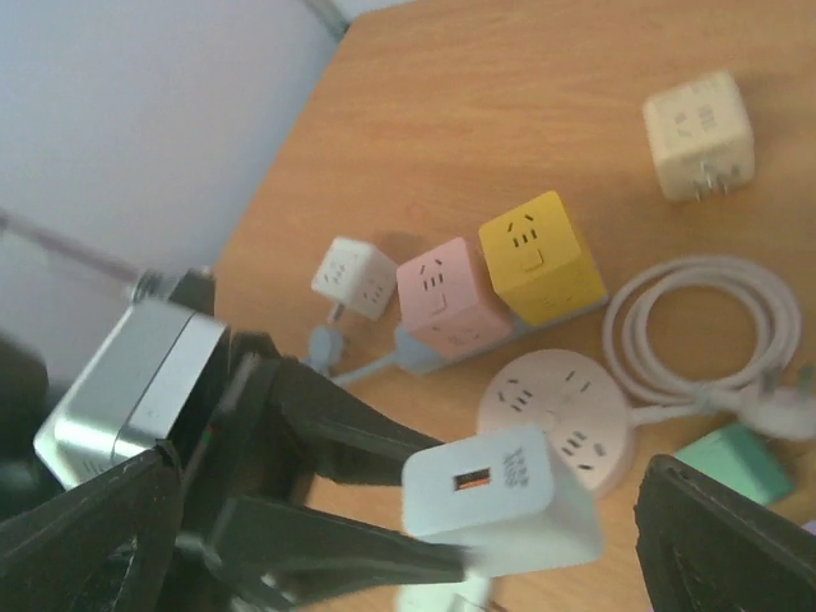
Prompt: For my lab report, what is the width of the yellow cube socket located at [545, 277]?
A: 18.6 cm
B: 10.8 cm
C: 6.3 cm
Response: C

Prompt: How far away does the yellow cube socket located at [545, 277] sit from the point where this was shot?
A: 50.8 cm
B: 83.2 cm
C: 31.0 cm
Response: C

